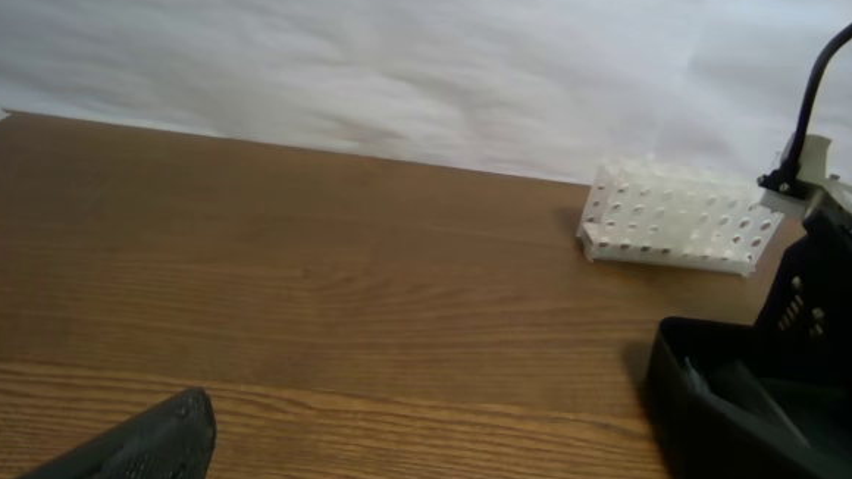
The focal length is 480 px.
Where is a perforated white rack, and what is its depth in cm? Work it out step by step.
Location: (673, 215)
Endpoints: (586, 207), (776, 225)
Apparent size = √((776 - 586)² + (225 - 207)²) = 191 px
True size ≈ 18.5 cm
Distance = focal length · true size / apparent size = 480 · 18.5 / 191 = 46.5 cm
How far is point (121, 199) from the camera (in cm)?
46.7
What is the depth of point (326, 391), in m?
0.306
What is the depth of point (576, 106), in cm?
59.2
